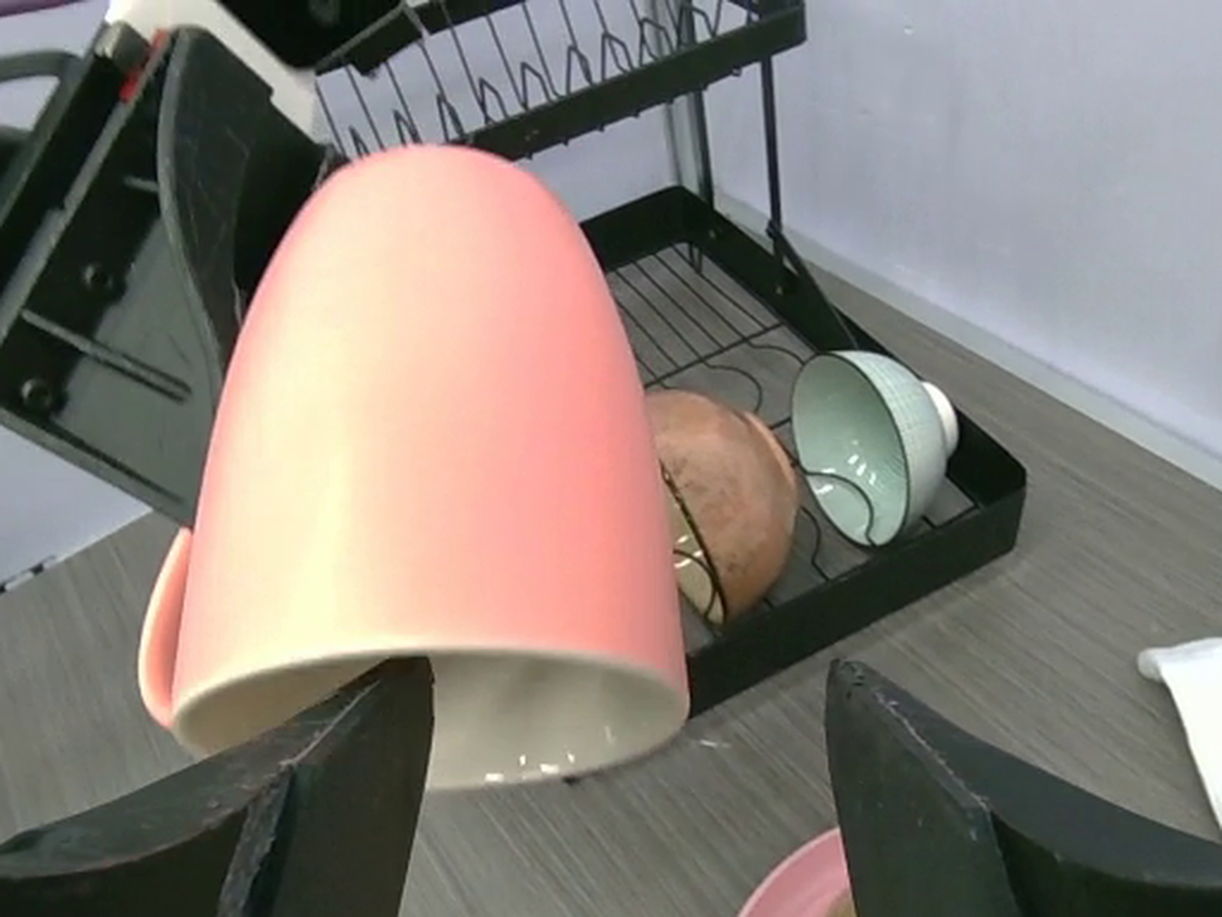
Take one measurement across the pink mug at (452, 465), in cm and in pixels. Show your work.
Physical size ≈ 7.2 cm
Edge pixels: (201, 495), (649, 442)
Apparent size = √((649 − 201)² + (495 − 442)²) = 451 px
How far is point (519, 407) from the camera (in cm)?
14.2
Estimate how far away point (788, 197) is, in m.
0.785
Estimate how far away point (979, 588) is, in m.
0.518
